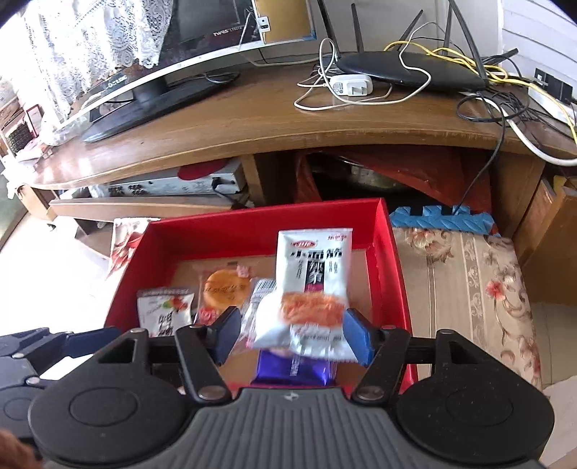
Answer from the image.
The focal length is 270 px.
Point 175,124 lies at roughly 0.370 meters from the camera.
The distance from the camera to point 166,224 is 0.305 meters.
Point 455,351 has a depth from the camera of 0.073 meters.
The vector from point 423,356 to point 76,283 has a length of 1.093 meters.
The depth of point 423,356 is 0.080 meters.
The depth at point 76,283 is 0.763 meters.
From the viewpoint of this photo, point 123,139 is 0.416 meters away.
